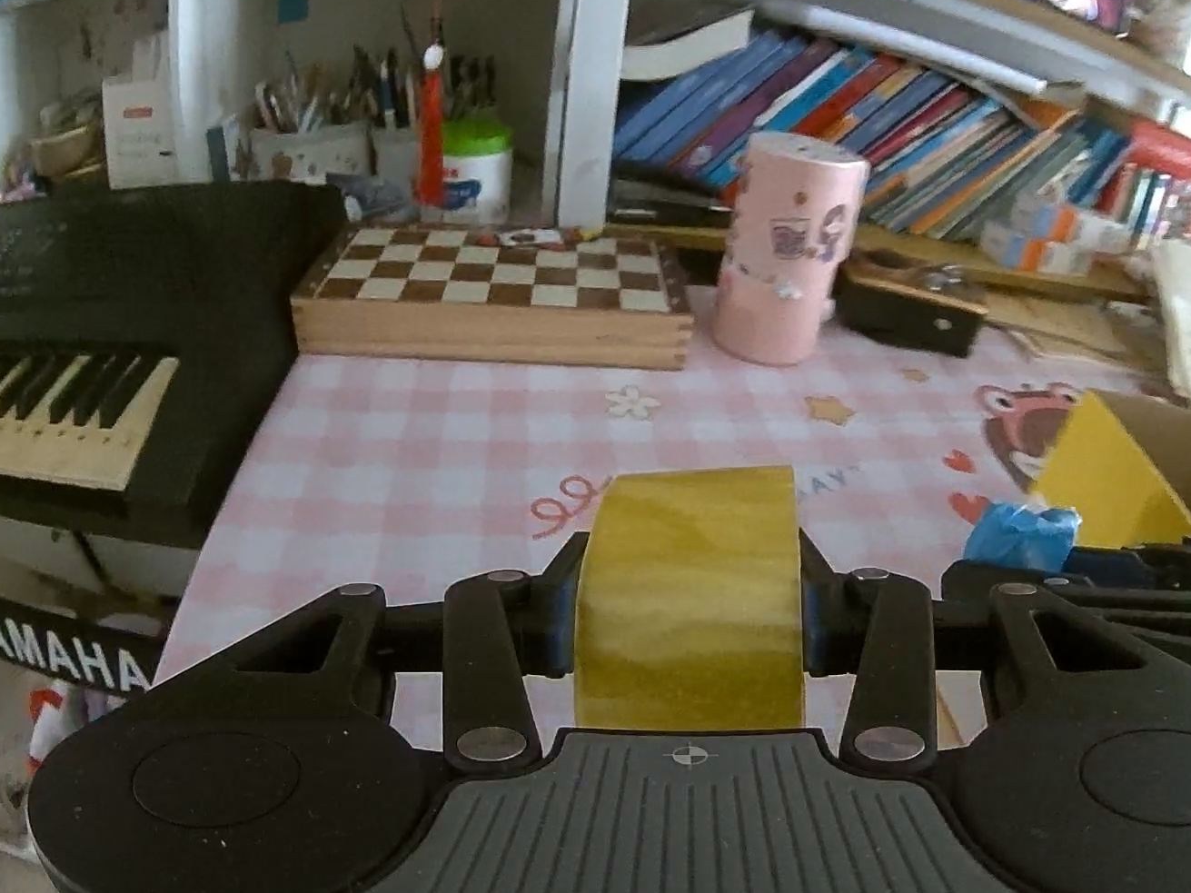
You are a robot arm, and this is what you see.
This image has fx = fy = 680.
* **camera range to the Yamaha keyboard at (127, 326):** 37.6 cm
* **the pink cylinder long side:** 17.1 cm
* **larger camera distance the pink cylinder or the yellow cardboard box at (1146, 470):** the pink cylinder
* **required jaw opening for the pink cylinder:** 8.4 cm
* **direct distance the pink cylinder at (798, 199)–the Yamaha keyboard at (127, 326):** 50.6 cm
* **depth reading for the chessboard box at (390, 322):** 43.3 cm
